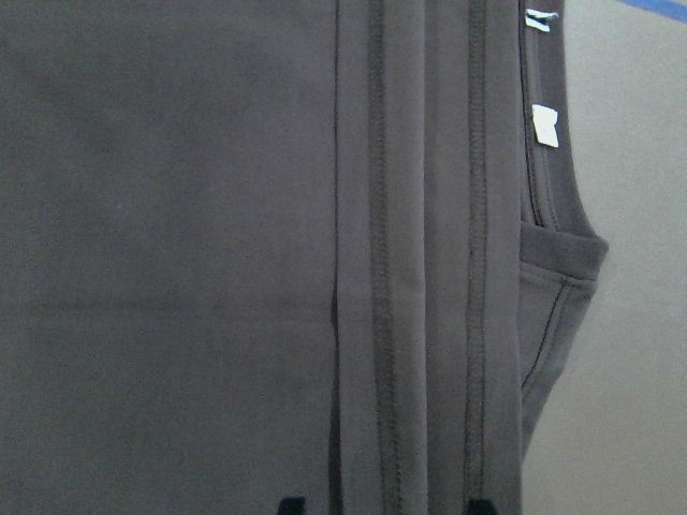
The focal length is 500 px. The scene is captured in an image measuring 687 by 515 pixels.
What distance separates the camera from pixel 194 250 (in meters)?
0.19

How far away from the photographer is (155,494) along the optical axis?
17.0cm

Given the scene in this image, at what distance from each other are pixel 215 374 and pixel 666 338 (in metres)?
0.19

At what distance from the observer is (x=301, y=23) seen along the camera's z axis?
8.44 inches

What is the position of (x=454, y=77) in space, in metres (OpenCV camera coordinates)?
(0.049, -0.080, 0.223)

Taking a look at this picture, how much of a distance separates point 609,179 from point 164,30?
0.21m

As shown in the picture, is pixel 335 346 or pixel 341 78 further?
pixel 341 78

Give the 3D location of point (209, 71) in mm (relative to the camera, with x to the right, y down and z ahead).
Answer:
(-55, -76, 203)

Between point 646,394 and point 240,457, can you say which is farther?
point 646,394

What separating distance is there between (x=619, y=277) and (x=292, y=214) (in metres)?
0.15

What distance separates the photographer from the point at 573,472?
0.657 feet

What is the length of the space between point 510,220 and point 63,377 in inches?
7.25

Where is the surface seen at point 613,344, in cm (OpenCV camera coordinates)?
(11.6, 3.9, 21.4)

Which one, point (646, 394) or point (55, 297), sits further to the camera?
point (646, 394)

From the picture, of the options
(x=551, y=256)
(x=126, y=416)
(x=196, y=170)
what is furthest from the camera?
(x=551, y=256)

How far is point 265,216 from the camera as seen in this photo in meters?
0.20

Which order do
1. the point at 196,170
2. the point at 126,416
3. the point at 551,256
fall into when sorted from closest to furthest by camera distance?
the point at 126,416 → the point at 196,170 → the point at 551,256

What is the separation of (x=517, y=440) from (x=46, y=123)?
0.722 ft

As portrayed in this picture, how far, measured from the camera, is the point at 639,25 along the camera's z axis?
251 mm

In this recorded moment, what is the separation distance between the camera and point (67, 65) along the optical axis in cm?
19.3

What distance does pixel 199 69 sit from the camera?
0.664 ft

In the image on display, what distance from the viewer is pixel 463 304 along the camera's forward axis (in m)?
0.21

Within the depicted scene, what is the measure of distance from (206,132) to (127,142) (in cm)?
3.0
